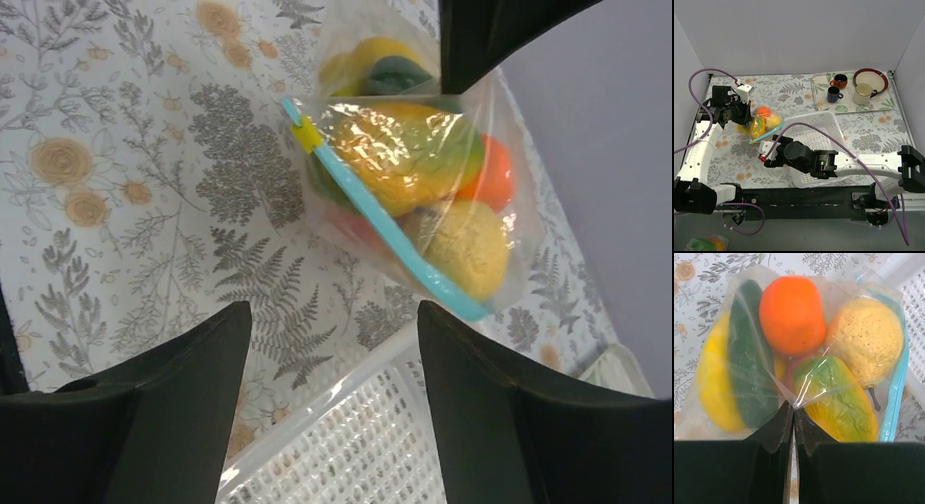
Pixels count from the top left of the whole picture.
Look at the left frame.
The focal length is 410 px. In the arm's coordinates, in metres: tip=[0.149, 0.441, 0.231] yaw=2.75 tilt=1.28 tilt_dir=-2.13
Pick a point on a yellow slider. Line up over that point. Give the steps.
Yellow slider: pixel (305, 134)
Where the gripper would land: (201, 365)
Offset right in the image ≈ -0.004 m
Offset up in the image ≈ 0.087 m
Image right, in the arm's axes = (cos(yaw), sin(yaw)) = (cos(2.75), sin(2.75)) = (-0.924, 0.382)
Image up, in the arm's axes = (-sin(yaw), cos(yaw)) = (-0.382, -0.924)
Move = offset right · image right + offset up · image up = -0.004 · (-0.924, 0.382) + 0.087 · (-0.382, -0.924) = (-0.030, -0.082) m
Goal = tip + move = (0.149, 0.441) + (-0.030, -0.082) = (0.119, 0.359) m
Length of the move = √((-0.030)² + (-0.082)²) = 0.087 m
Lined up to begin with (within 0.02 m)? 0.087 ≥ 0.02, so no
